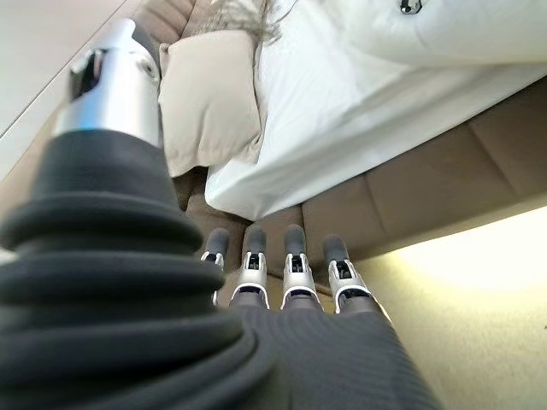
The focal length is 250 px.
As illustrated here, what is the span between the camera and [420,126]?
0.481 meters

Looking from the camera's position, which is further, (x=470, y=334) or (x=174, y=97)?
(x=174, y=97)

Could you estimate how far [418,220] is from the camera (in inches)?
18.54

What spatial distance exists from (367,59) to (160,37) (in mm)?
961

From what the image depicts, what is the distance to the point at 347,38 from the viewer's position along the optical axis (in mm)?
535

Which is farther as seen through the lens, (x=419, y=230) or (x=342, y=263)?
(x=419, y=230)

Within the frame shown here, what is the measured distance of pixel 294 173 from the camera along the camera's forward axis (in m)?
0.640

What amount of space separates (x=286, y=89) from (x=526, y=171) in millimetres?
488

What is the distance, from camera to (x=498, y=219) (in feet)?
1.407

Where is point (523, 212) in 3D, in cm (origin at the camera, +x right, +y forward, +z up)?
(45.1, 40.9, -0.6)

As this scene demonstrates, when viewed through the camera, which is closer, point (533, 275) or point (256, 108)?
point (533, 275)

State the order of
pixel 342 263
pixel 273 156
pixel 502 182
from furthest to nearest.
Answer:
pixel 273 156, pixel 502 182, pixel 342 263

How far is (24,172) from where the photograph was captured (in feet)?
1.854

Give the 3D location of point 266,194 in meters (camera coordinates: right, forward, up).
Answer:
(0.045, 0.719, 0.039)

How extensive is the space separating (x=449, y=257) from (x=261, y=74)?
0.686 m

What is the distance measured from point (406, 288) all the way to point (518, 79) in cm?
44.3

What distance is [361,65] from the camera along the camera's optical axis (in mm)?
484

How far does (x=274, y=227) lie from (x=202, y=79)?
0.483 m

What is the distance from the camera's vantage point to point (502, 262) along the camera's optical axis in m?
0.492

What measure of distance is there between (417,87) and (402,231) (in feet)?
0.855

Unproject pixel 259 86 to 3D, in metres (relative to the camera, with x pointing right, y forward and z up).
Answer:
(0.027, 0.748, 0.358)

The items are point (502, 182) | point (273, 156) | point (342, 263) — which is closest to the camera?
point (342, 263)

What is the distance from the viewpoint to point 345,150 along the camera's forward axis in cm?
55.7
